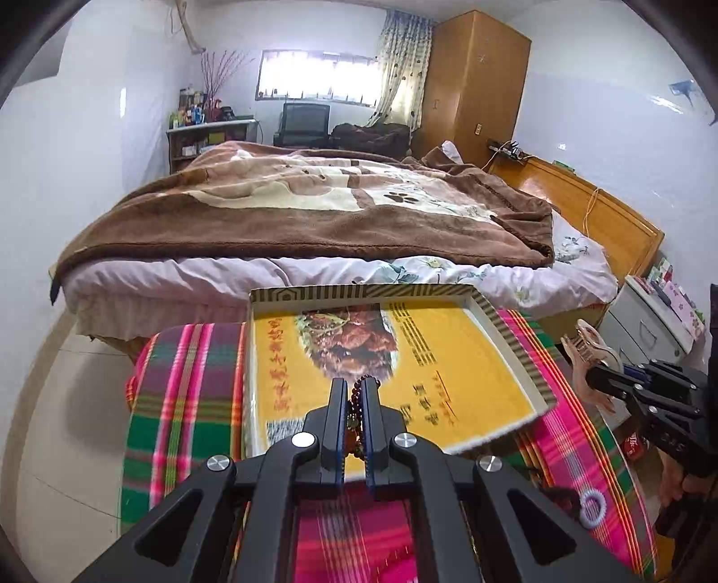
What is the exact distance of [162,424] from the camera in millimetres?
201

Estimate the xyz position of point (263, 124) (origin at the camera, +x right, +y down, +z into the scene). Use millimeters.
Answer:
(-833, -1719, 1962)

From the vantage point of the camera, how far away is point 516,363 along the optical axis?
316 millimetres

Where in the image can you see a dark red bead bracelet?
(357, 406)

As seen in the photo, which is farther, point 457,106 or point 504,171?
point 504,171

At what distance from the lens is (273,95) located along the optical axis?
1843mm

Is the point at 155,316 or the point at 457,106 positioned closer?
the point at 155,316

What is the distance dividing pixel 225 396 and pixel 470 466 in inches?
9.51

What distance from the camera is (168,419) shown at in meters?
0.207

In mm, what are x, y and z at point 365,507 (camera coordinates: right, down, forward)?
(8, 158, 186)

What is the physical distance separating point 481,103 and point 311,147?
1.460 m

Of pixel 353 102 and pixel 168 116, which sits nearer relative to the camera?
pixel 168 116

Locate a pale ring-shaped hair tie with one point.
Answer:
(593, 509)

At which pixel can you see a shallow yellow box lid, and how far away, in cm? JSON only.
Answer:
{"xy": [453, 354], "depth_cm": 32.8}

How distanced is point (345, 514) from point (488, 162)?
2258 mm

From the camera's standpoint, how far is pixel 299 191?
32.51 inches

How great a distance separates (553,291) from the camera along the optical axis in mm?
675

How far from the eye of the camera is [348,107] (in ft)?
6.638

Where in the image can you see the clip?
(584,354)

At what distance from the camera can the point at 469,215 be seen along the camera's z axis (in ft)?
3.362

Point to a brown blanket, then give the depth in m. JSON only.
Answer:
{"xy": [314, 211], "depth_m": 0.731}

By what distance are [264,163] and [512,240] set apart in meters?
1.015
